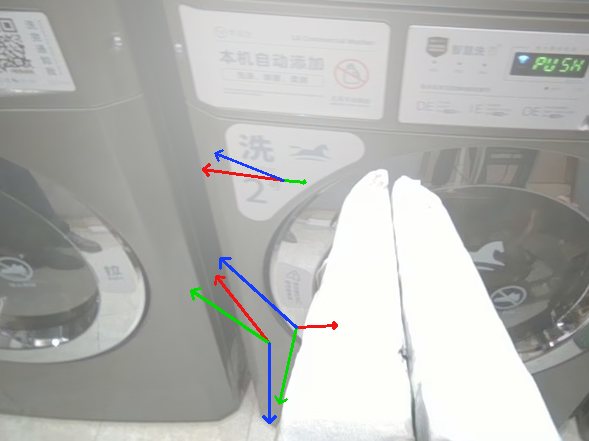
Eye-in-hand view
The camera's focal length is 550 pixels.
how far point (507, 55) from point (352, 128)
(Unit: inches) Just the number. 6.5
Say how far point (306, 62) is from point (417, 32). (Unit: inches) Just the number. 4.1
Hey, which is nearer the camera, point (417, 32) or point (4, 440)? point (417, 32)
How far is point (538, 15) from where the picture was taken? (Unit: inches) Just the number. 18.0
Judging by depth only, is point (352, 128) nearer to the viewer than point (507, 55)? No.
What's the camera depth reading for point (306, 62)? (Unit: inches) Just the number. 20.4
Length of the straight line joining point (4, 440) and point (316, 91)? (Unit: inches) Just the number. 45.2
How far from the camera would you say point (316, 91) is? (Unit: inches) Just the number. 21.3
